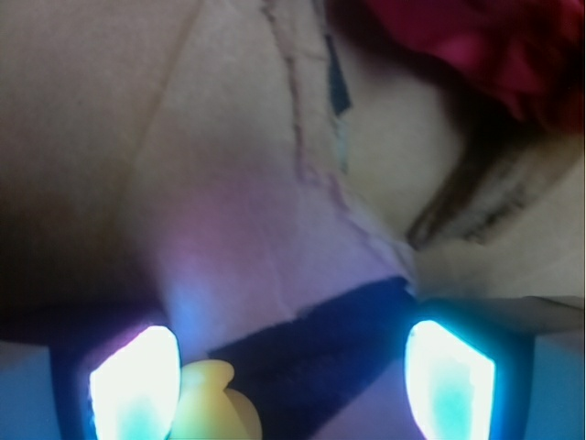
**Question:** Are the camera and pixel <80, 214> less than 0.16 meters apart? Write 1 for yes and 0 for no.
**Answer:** 1

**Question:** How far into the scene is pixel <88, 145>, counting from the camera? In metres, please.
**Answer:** 0.063

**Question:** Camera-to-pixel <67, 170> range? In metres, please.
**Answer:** 0.064

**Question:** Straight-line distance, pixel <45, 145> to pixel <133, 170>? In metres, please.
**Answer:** 0.019

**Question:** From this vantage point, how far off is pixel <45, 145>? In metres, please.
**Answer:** 0.062

